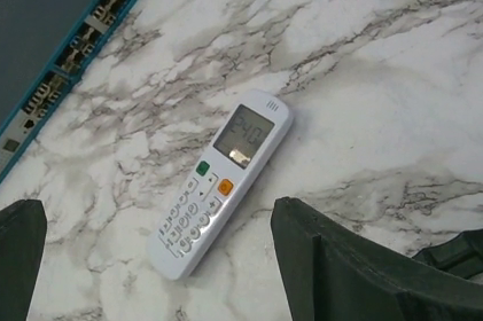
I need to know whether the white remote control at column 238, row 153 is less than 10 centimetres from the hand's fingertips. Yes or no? no
